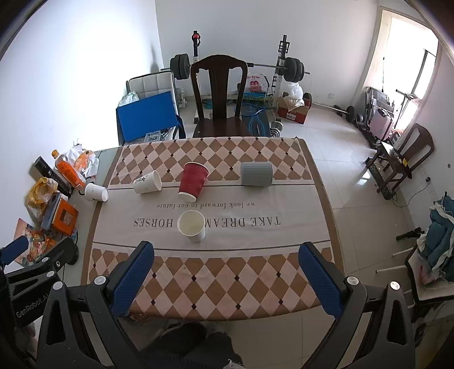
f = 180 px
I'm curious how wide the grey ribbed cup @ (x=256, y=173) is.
In reality, the grey ribbed cup @ (x=256, y=173) is 105 mm wide.
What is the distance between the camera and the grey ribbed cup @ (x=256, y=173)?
The grey ribbed cup @ (x=256, y=173) is at a depth of 561 mm.
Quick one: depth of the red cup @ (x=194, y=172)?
The camera sees the red cup @ (x=194, y=172) at a depth of 561 mm.
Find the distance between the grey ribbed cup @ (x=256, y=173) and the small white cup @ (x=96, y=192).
The real-world distance between the grey ribbed cup @ (x=256, y=173) and the small white cup @ (x=96, y=192) is approximately 599 mm.
